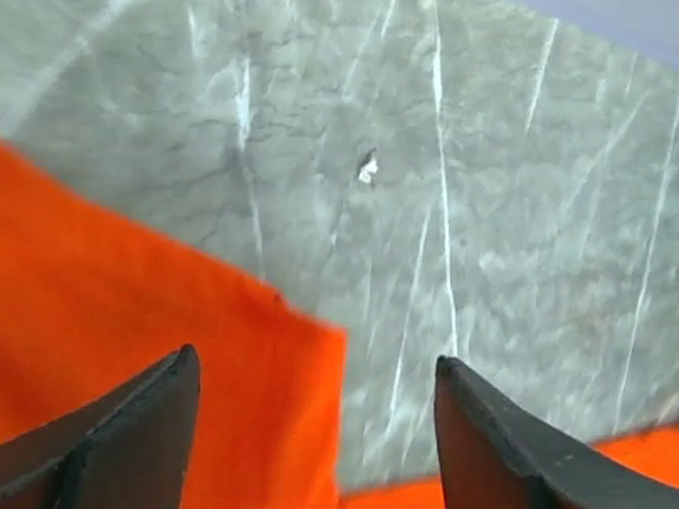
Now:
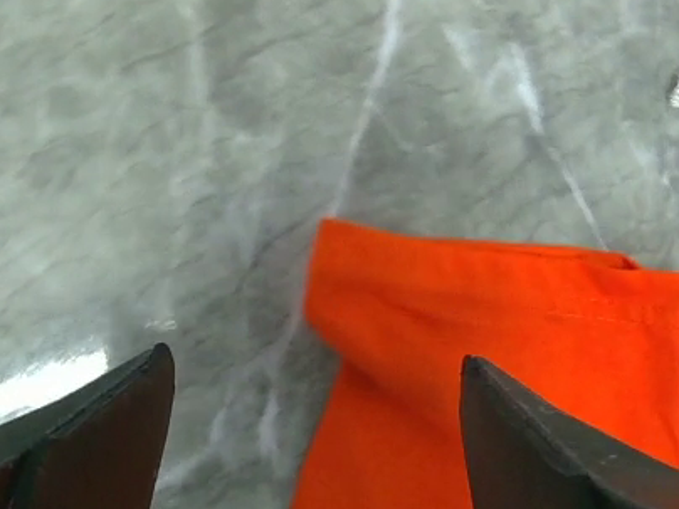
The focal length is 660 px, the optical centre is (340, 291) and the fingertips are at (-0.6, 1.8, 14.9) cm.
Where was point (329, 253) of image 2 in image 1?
out of view
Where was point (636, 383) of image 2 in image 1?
[250, 413]
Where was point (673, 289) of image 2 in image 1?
[308, 336]
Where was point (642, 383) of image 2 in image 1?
[255, 415]
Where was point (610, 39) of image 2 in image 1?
[330, 98]
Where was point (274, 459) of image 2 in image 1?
out of view
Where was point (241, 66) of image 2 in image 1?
out of view
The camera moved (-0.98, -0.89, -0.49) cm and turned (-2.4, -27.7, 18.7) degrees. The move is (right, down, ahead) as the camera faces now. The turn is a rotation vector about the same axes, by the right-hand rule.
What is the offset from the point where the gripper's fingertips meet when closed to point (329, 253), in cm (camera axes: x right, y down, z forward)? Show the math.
In image 1: out of view, so can't triangulate
Depth ≈ 20.8 cm
Right of the camera = (x − centre x) × depth ÷ focal length = (329 − 340) × 20.8 ÷ 660 = -0.3 cm
Down from the camera = (y − centre y) × depth ÷ focal length = (253 − 291) × 20.8 ÷ 660 = -1.2 cm
Offset = (right, down, depth) − fingertips = (-0.3, -1.2, 20.8) − (-0.6, 1.8, 14.9) = (0.3, -3.0, 5.9) cm
If I closed now, would that point be between the fingertips? no
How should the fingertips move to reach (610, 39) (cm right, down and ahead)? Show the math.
In image 1: (330, 98)
Lens distortion: small
With the camera's turn undone = (330, 98) rotated by (2.4, 27.7, -18.7) degrees = (591, 7)
Parallax in y = 7 − 39 = -32 px
Pixels from centre = 7 − 291 = -284 px
Depth = (focal length × move down − pixels from centre × move ahead) ÷ parallax = (660 × (-0.89) − (-284) × (-0.49)) ÷ (-32) = (-587.4 − 139.16) ÷ (-32) = -726.56 ÷ (-32) = 22.7 cm
Right of the camera ≈ 9.4 cm
Down from the camera ≈ -8.8 cm
Offset = (right, down, depth) − fingertips = (9.4, -8.8, 22.7) − (-0.6, 1.8, 14.9) = (10.0, -10.6, 7.8) cm
If I closed now, would that point be between the fingertips? no
